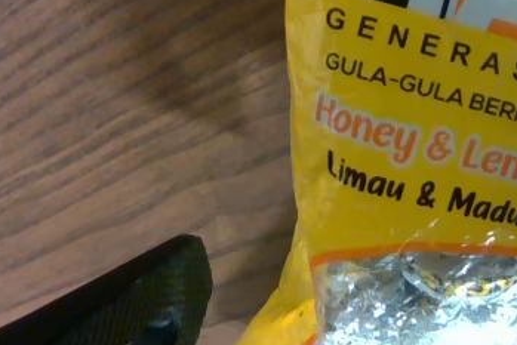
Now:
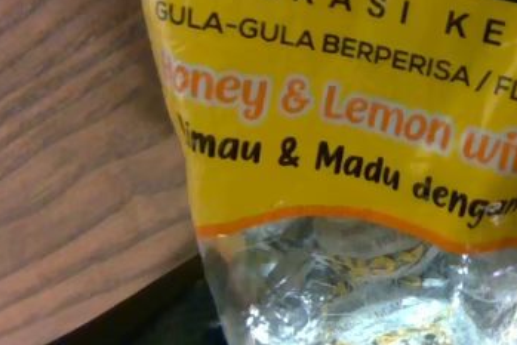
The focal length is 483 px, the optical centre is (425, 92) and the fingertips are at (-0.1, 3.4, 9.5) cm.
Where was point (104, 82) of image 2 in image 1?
[210, 111]
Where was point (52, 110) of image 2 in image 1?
[157, 132]
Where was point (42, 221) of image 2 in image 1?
[127, 232]
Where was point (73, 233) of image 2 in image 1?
[153, 245]
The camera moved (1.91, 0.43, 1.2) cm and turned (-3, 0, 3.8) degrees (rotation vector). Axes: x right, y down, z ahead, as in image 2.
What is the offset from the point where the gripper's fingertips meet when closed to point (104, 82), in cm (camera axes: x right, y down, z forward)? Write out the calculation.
Same point in image 1: (210, 111)
Lens distortion: small
Without the rotation = (210, 111) rotated by (3, 0, -3.8) degrees = (211, 100)
Shift in x = 211 − 104 = 107 px
Pixels from centre = 211 − 425 = -214 px
Depth = (focal length × move right − pixels from centre × move ahead) / shift = (483 × 1.91 − (-214) × 1.2) / 107 = (922.53 − (-256.8)) / 107 = 1179.33 / 107 = 11.0 cm
Right of the camera = (x − centre x) × depth / focal length = (104 − 425) × 11.0 / 483 = -7.3 cm
Down from the camera = (y − centre y) × depth / focal length = (82 − 92) × 11.0 / 483 = -0.2 cm
Offset = (right, down, depth) − fingertips = (-7.3, -0.2, 11.0) − (-0.1, 3.4, 9.5) = (-7.2, -3.6, 1.5) cm
Between the fingers? no
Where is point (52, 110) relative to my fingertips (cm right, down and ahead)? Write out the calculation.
Same point in image 1: (157, 132)
Lens distortion: small
Without the rotation = (157, 132) rotated by (3, 0, -3.8) degrees = (160, 124)
Shift in x = 160 − 52 = 108 px
Pixels from centre = 160 − 425 = -265 px
Depth = (focal length × move right − pixels from centre × move ahead) / shift = (483 × 1.91 − (-265) × 1.2) / 108 = (922.53 − (-318)) / 108 = 1240.53 / 108 = 11.5 cm
Right of the camera = (x − centre x) × depth / focal length = (52 − 425) × 11.5 / 483 = -8.9 cm
Down from the camera = (y − centre y) × depth / focal length = (110 − 92) × 11.5 / 483 = 0.4 cm
Offset = (right, down, depth) − fingertips = (-8.9, 0.4, 11.5) − (-0.1, 3.4, 9.5) = (-8.8, -3.0, 2.0) cm
Between the fingers? no
